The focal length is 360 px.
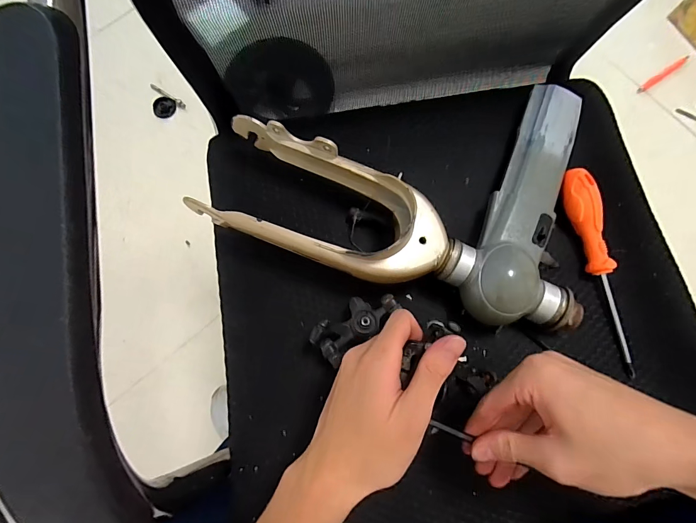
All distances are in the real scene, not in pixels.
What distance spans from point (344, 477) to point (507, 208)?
0.27 m

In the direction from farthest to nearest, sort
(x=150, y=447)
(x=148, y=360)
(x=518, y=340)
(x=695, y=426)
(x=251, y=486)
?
1. (x=148, y=360)
2. (x=150, y=447)
3. (x=518, y=340)
4. (x=251, y=486)
5. (x=695, y=426)

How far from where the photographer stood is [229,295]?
370 millimetres

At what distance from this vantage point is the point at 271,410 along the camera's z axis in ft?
1.10

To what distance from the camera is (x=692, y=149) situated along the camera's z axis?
0.86m

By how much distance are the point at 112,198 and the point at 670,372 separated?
3.423ft

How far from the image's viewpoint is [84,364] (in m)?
0.16

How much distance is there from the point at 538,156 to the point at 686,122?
89.5 centimetres

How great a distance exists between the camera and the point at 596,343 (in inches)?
13.76

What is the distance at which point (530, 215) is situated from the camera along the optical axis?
13.55 inches

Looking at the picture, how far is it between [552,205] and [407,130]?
17.2 cm

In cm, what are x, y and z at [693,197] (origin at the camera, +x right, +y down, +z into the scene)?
(82.6, -15.3, 86.6)

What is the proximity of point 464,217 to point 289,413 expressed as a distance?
263mm

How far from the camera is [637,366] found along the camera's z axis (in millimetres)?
343

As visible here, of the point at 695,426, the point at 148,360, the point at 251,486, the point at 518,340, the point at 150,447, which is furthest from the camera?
the point at 148,360

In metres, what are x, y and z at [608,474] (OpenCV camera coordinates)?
(0.146, 0.119, 0.202)

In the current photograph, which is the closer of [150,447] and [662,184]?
[150,447]

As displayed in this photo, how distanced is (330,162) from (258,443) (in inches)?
10.46

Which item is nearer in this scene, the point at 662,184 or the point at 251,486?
the point at 251,486

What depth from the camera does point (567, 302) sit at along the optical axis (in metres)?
0.32

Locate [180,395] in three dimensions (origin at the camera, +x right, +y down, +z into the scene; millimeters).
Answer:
(-346, 276, 747)

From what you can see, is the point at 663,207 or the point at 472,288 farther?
the point at 663,207

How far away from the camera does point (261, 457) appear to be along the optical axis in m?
0.33
